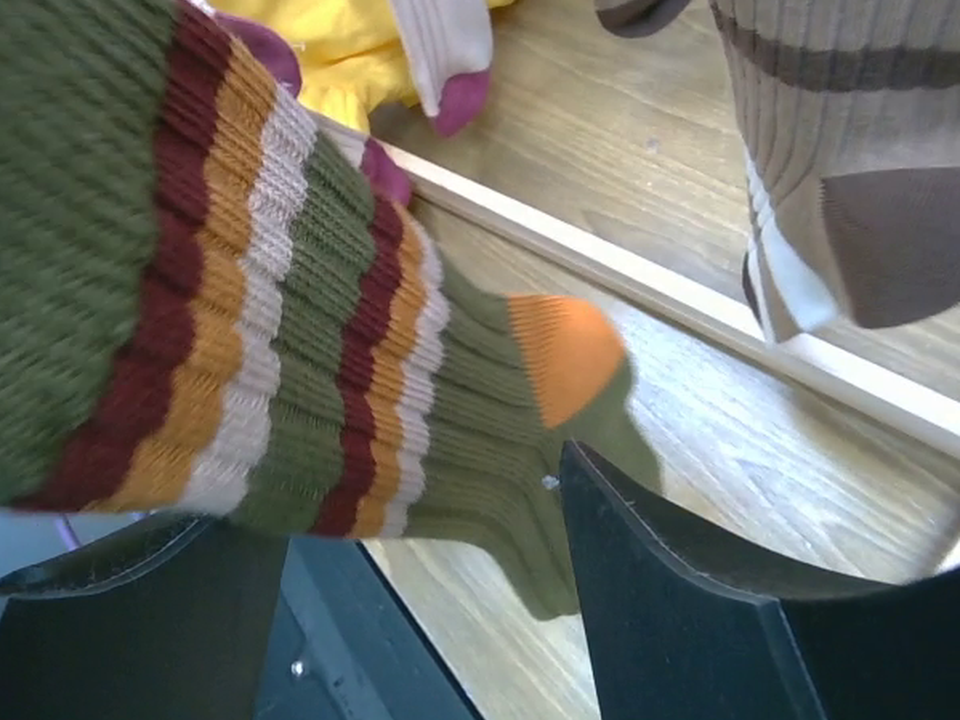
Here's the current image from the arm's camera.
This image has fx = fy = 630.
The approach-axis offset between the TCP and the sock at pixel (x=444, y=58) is 13.6 in.
